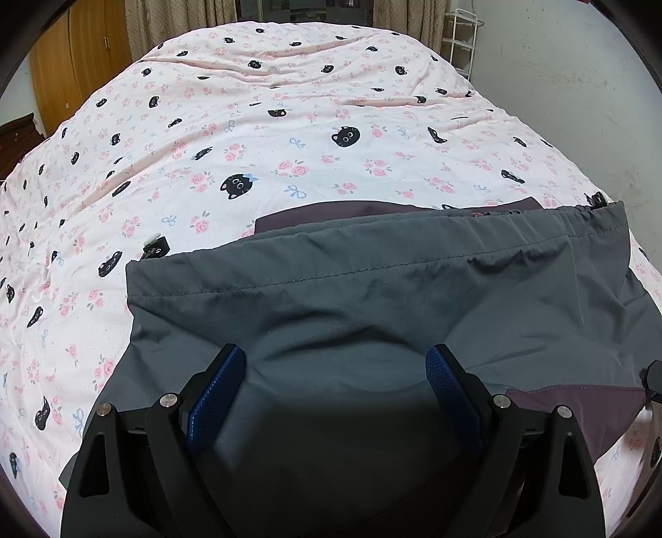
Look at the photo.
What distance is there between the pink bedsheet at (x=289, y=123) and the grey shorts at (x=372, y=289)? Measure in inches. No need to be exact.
~11 inches
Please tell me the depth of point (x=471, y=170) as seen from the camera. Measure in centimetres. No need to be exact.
~23 centimetres
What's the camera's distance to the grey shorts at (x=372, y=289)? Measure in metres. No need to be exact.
~0.10 metres
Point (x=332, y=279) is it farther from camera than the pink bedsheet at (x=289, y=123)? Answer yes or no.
no
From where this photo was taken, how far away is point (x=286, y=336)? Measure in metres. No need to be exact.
~0.11 metres
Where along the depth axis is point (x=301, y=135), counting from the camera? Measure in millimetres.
~253 millimetres
